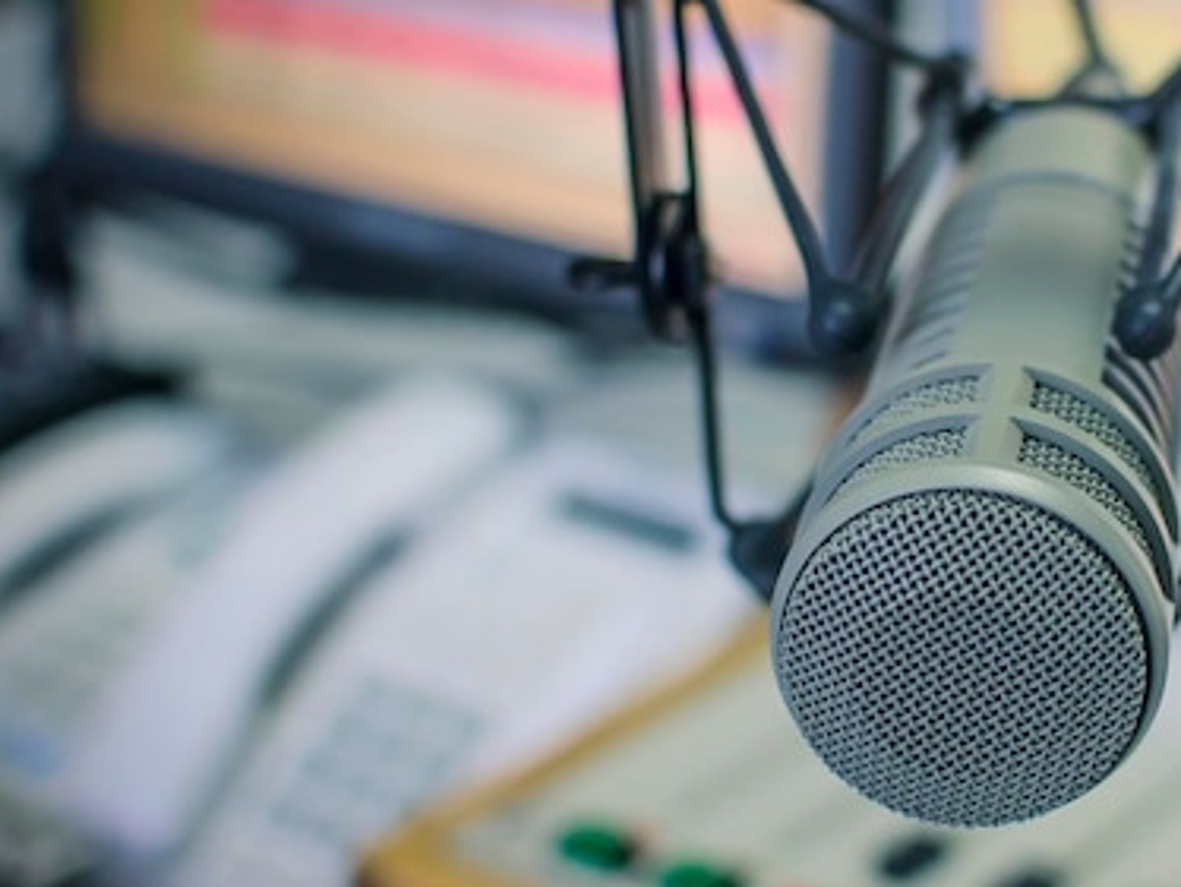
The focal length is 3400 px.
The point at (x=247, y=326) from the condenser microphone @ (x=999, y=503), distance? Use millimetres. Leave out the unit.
760
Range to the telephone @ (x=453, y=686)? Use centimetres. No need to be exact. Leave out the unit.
97
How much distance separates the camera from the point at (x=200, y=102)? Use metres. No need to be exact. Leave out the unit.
1.21
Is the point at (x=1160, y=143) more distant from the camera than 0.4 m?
yes
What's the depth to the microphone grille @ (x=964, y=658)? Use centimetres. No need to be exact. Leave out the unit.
50
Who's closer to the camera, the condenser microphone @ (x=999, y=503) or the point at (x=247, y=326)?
condenser microphone @ (x=999, y=503)
